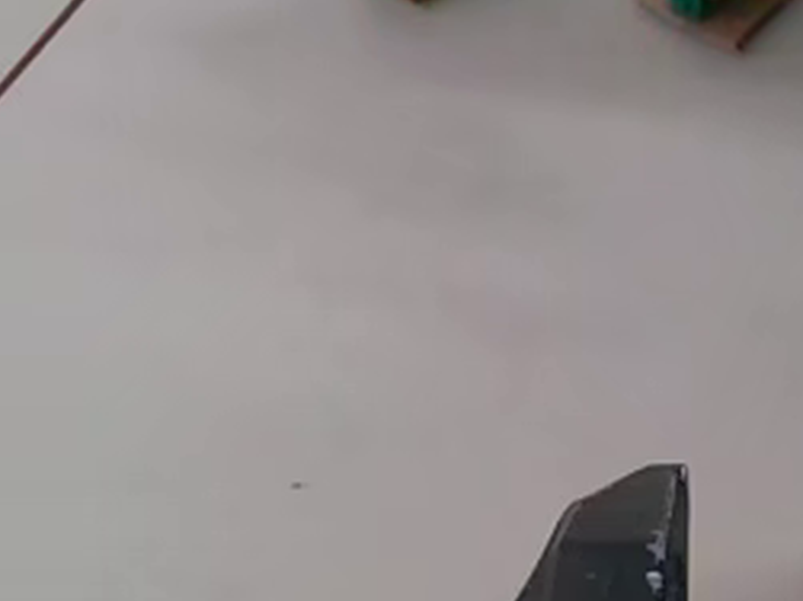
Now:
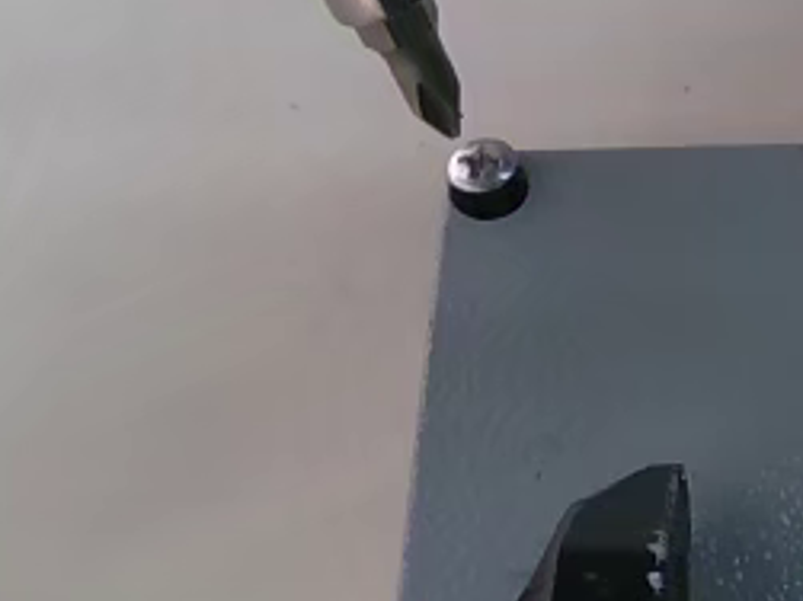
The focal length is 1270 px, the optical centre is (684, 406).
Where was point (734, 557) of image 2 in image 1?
out of view
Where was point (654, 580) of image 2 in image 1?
on the gripper
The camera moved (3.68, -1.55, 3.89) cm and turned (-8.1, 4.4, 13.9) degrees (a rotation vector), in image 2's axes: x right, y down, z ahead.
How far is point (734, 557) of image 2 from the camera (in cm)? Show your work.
Match in image 1: out of view, so can't triangulate
Estimated depth ≈ 10.3 cm
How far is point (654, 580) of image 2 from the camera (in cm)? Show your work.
Match in image 1: it moves with the camera, so can't triangulate
Estimated depth ≈ 7.5 cm
